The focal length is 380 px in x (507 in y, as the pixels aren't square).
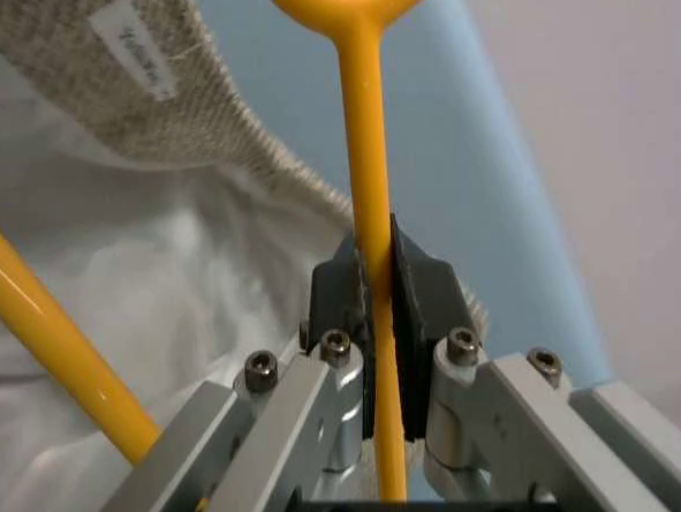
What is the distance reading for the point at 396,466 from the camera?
0.135m

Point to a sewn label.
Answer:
(142, 50)

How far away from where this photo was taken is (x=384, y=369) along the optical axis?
5.03 inches

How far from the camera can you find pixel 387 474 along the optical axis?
13.5cm

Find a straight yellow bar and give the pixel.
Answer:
(364, 156)

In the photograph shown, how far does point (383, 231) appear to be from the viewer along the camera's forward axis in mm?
120
